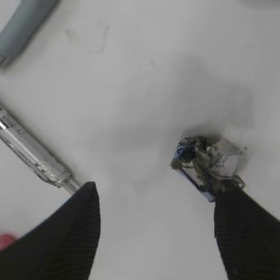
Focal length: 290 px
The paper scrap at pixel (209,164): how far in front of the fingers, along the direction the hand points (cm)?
2.2 centimeters
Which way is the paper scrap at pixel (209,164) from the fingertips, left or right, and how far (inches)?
right: 1.1 inches
